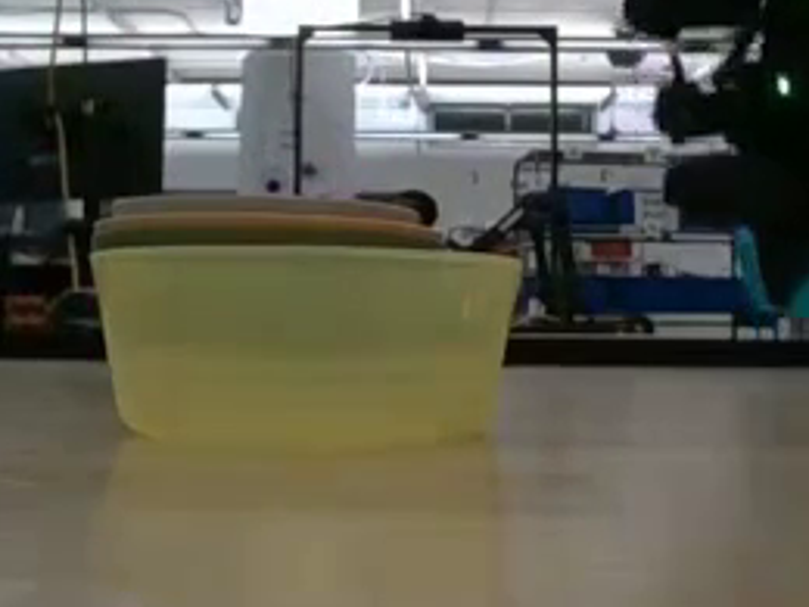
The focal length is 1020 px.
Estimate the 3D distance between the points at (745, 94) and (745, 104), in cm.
0.5
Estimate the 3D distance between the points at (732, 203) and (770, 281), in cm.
11.2
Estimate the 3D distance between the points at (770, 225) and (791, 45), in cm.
10.3
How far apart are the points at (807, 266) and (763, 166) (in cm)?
9.4
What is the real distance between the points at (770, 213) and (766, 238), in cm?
8.9
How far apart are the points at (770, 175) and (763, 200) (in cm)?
1.8
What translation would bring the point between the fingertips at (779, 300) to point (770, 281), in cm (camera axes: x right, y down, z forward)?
-0.8, -1.2, -0.8
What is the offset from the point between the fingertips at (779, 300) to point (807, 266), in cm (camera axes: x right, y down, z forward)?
0.9, -2.2, -2.3
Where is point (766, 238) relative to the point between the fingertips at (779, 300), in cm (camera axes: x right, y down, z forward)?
-1.4, -3.8, -1.9
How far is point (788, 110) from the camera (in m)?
0.551
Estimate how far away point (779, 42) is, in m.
0.547
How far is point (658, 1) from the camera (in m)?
0.582
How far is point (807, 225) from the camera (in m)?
0.563
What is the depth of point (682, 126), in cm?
58.5
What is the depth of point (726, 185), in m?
0.514
